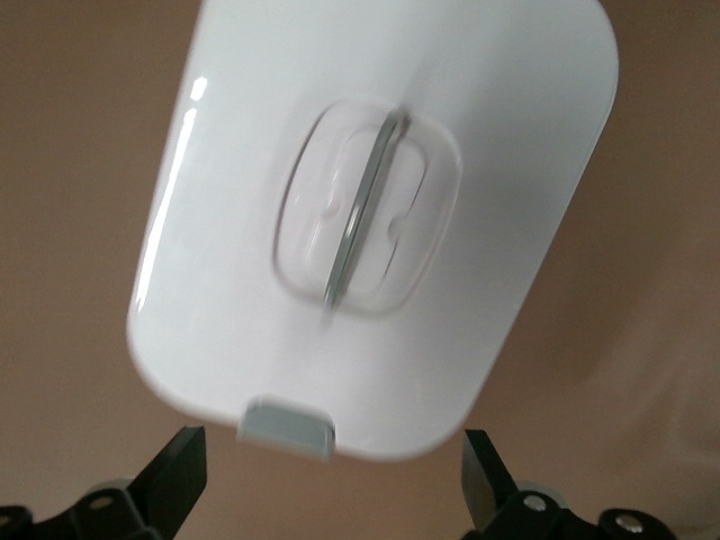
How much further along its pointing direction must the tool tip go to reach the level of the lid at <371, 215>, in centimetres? Looks like 12.2 cm.
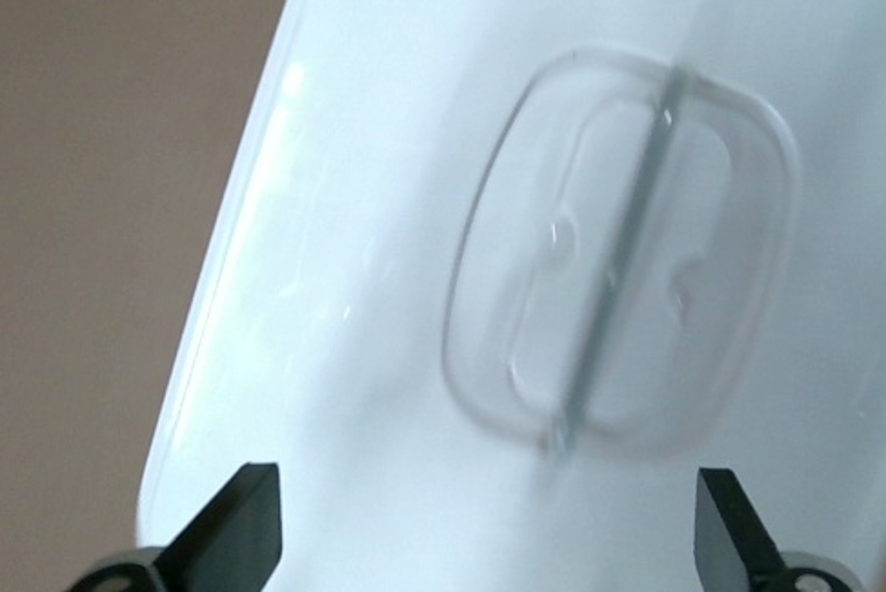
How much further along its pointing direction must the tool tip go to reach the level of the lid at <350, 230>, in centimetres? Looks like 7.4 cm.
